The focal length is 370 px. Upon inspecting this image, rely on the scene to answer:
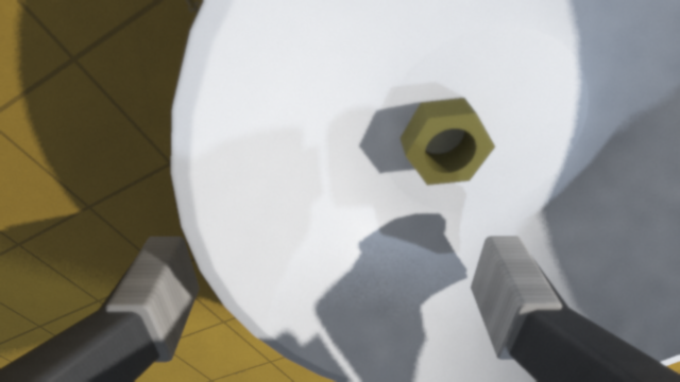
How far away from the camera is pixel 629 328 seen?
4.04 inches

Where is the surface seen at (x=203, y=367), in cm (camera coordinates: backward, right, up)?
(-17.4, -6.4, -8.3)

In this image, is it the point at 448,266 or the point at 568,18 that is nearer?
the point at 568,18

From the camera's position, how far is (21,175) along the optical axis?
0.366 feet

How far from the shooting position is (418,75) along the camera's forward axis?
0.299 ft

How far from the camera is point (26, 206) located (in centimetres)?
11.8

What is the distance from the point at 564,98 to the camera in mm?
95

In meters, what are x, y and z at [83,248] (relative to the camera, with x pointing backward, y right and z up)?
(-0.129, -0.089, -0.020)

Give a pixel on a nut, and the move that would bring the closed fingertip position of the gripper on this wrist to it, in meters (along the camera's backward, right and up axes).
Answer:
(453, 159), offset (0.007, 0.032, 0.029)

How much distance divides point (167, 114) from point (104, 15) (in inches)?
1.02

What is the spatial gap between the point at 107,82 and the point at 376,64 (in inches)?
2.71

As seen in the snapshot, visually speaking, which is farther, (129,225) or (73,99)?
(129,225)

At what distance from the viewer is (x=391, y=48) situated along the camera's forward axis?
0.09 m

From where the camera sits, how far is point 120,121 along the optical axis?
10.2 centimetres

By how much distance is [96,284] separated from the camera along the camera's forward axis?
0.14 meters

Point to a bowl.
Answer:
(397, 247)

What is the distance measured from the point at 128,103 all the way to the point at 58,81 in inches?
0.66

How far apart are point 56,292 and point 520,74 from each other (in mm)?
174

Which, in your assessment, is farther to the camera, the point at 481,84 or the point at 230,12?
the point at 481,84
